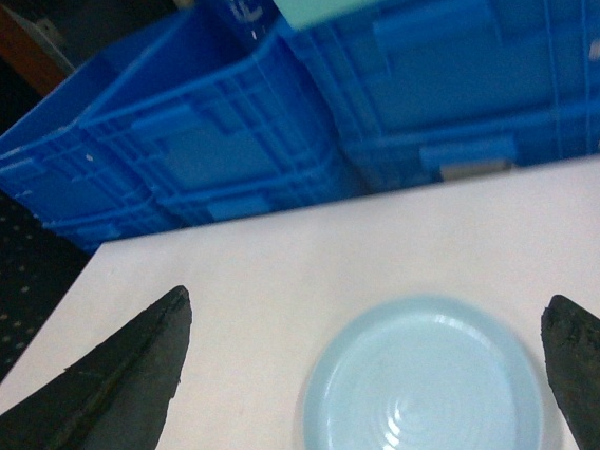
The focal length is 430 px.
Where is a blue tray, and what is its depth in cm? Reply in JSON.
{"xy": [426, 381], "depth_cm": 35.0}
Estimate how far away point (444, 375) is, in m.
0.347
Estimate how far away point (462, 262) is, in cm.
41.4
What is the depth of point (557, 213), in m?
0.404
